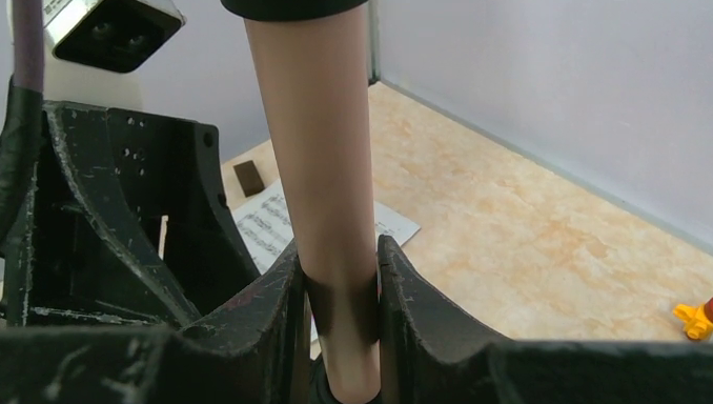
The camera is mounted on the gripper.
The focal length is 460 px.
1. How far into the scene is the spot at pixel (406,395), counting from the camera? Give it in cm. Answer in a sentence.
Looking through the camera, the spot at pixel (406,395) is about 8.3 cm away.
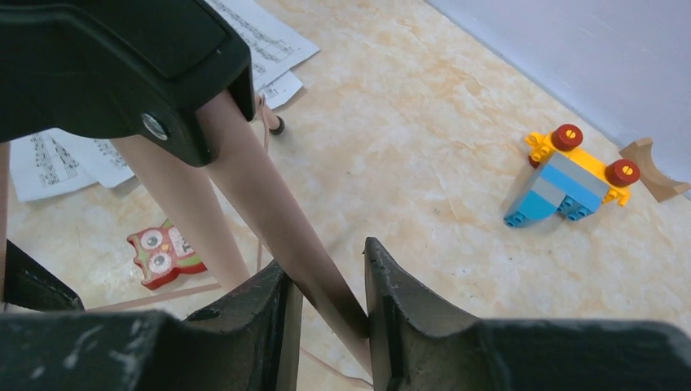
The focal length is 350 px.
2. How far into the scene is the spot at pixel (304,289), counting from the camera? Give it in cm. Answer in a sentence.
Looking through the camera, the spot at pixel (304,289) is about 10.7 cm away.
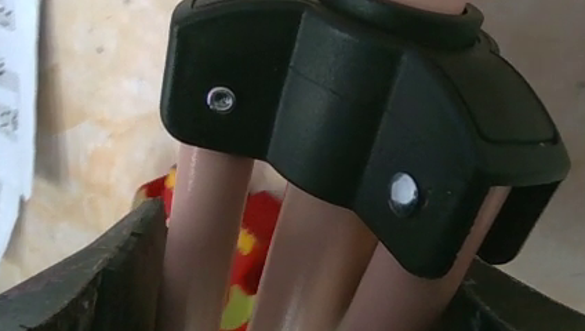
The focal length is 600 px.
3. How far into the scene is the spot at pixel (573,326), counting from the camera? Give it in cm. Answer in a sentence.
Looking through the camera, the spot at pixel (573,326) is about 7.6 cm away.
